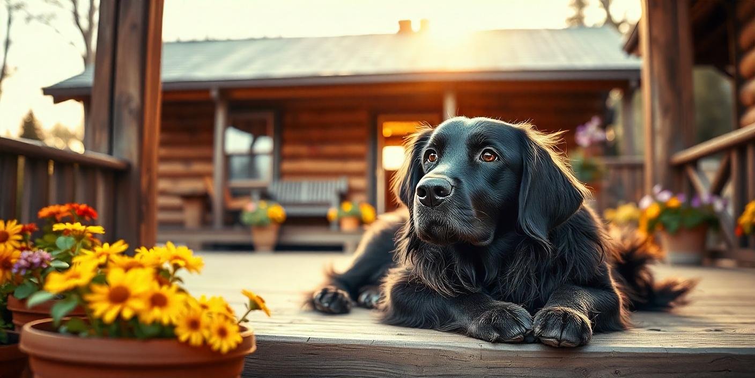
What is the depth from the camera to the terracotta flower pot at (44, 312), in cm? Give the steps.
Opposite edges: (6, 307), (85, 315)
Actual span across the line of sight ≈ 23.5 cm
Span in pixels = √((85 − 6)² + (315 − 307)²) = 79 px
Focal length ≈ 550 px
Depth = focal length × actual span ÷ span in pixels = 550 × 23.5 ÷ 79 = 163.6 cm
